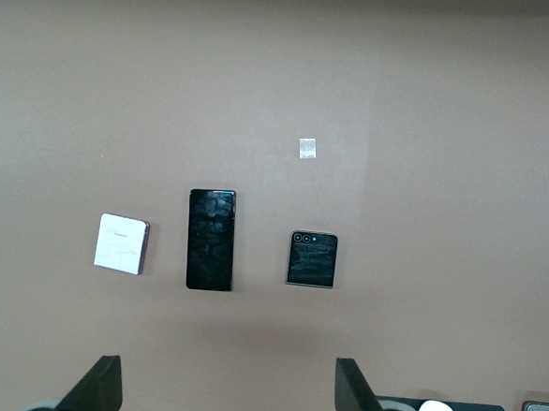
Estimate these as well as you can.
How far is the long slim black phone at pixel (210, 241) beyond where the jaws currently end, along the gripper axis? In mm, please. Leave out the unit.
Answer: 405
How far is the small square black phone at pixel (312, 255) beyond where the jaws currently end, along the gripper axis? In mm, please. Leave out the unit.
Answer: 391
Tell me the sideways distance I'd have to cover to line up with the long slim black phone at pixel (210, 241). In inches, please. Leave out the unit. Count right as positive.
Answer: -2.2
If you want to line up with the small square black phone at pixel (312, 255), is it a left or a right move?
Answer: right
